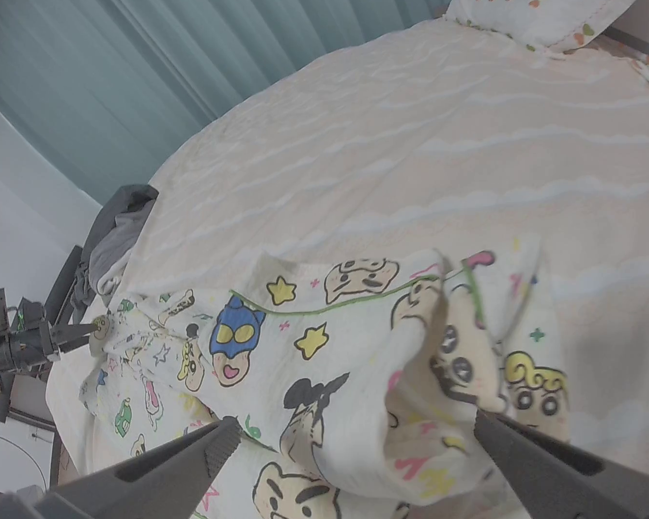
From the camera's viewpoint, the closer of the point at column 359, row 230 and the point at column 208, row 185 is the point at column 359, row 230.
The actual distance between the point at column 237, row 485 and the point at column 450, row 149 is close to 0.29 m.
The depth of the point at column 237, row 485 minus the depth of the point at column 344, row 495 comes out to 0.03 m.
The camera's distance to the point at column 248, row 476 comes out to 0.10 m.
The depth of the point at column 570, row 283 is 0.10 m.
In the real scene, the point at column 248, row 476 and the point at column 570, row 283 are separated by 0.20 m, point to point.
